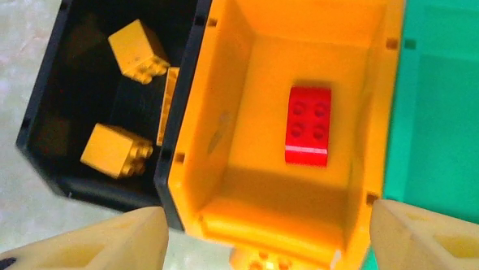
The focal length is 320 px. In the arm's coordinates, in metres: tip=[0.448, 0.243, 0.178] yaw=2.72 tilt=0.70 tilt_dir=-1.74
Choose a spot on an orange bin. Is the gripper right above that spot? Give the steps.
Orange bin: pixel (243, 30)
Spot straight below the gripper: (310, 189)
Gap right in the picture ~ -0.042 m
Gap up in the picture ~ 0.121 m
Picture right, in the arm's axes = (cos(yaw), sin(yaw)) = (cos(2.72), sin(2.72)) = (-0.912, 0.409)
Picture up, in the arm's axes = (-sin(yaw), cos(yaw)) = (-0.409, -0.912)
Move = gap right * picture right + gap up * picture up = -0.042 * (-0.912, 0.409) + 0.121 * (-0.409, -0.912) = (-0.011, -0.128) m
Target = tip + move = (0.448, 0.243) + (-0.011, -0.128) = (0.437, 0.115) m
Length of the move = sqrt((-0.011)**2 + (-0.128)**2) = 0.128 m
Lined up (within 0.02 m)? 0.128 >= 0.02, so no
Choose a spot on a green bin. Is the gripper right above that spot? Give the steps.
Green bin: pixel (454, 111)
Spot straight below the gripper: (310, 189)
Gap right in the picture ~ 0.111 m
Gap up in the picture ~ 0.055 m
Picture right, in the arm's axes = (cos(yaw), sin(yaw)) = (cos(2.72), sin(2.72)) = (-0.912, 0.409)
Picture up, in the arm's axes = (-sin(yaw), cos(yaw)) = (-0.409, -0.912)
Move = gap right * picture right + gap up * picture up = 0.111 * (-0.912, 0.409) + 0.055 * (-0.409, -0.912) = (-0.124, -0.005) m
Target = tip + move = (0.448, 0.243) + (-0.124, -0.005) = (0.324, 0.238) m
Length of the move = sqrt((-0.124)**2 + (-0.005)**2) = 0.124 m
Lined up (within 0.02 m)? 0.124 >= 0.02, so no
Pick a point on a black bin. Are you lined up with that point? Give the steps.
Black bin: pixel (49, 102)
Spot straight below the gripper: (310, 189)
Gap right in the picture ~ -0.181 m
Gap up in the picture ~ 0.066 m
Picture right, in the arm's axes = (cos(yaw), sin(yaw)) = (cos(2.72), sin(2.72)) = (-0.912, 0.409)
Picture up, in the arm's axes = (-sin(yaw), cos(yaw)) = (-0.409, -0.912)
Move = gap right * picture right + gap up * picture up = -0.181 * (-0.912, 0.409) + 0.066 * (-0.409, -0.912) = (0.138, -0.134) m
Target = tip + move = (0.448, 0.243) + (0.138, -0.134) = (0.586, 0.109) m
Length of the move = sqrt(0.138**2 + (-0.134)**2) = 0.192 m
Lined up (within 0.02 m)? 0.192 >= 0.02, so no
